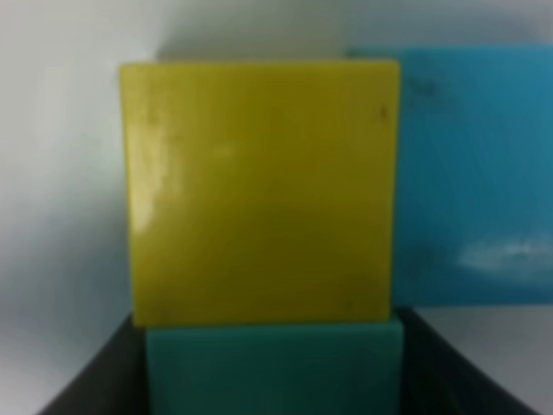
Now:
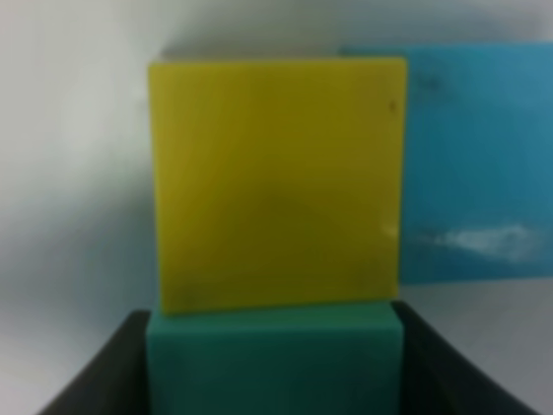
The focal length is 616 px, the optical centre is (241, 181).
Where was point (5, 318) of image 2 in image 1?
out of view
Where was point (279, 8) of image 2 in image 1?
out of view
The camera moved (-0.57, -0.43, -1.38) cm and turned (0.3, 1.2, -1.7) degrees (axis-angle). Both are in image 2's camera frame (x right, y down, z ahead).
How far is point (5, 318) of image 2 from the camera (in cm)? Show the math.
In image 1: out of view, so can't triangulate
Depth ≈ 14.6 cm
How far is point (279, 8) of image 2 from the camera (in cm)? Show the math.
In image 1: out of view, so can't triangulate
Depth ≈ 13.6 cm
